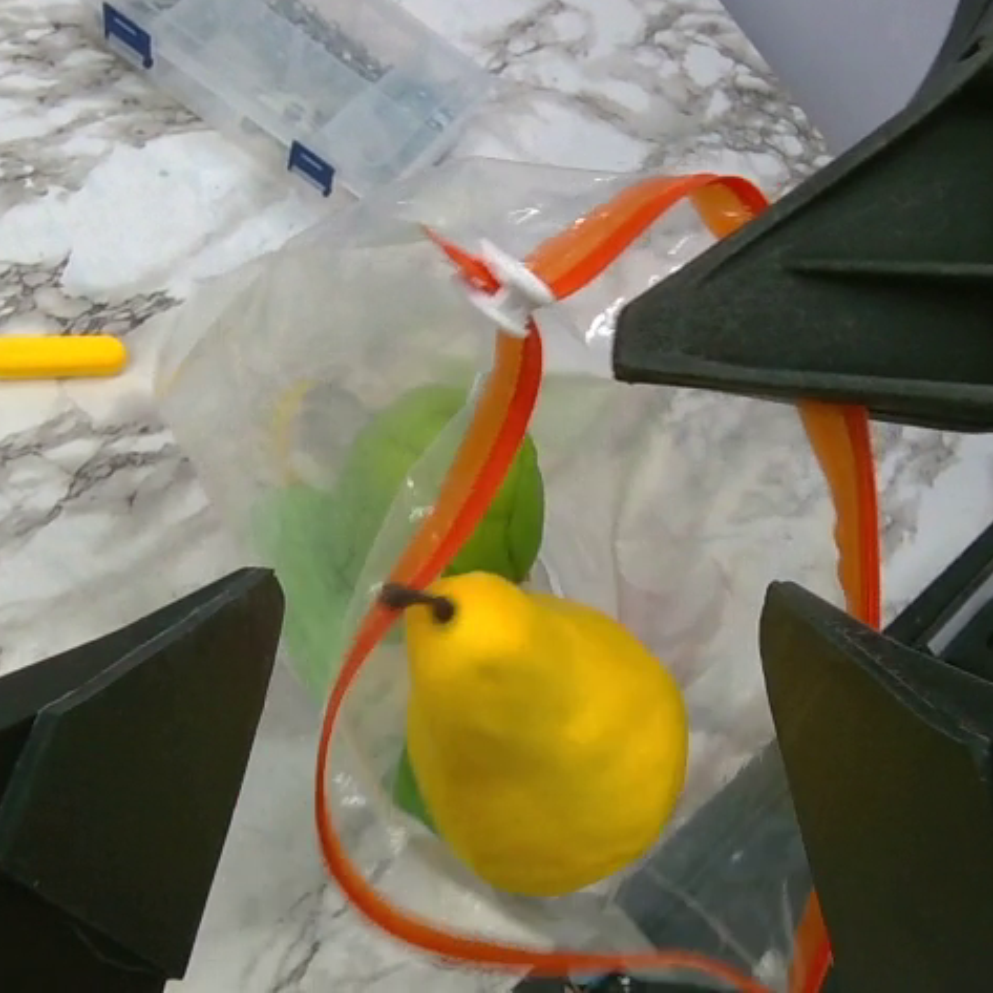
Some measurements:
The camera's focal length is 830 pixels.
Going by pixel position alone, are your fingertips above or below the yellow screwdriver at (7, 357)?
Below.
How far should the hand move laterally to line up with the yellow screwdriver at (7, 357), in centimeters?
24.0cm left.
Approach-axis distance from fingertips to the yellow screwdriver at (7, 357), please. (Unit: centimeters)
20.7cm.
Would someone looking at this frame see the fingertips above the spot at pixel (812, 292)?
No.
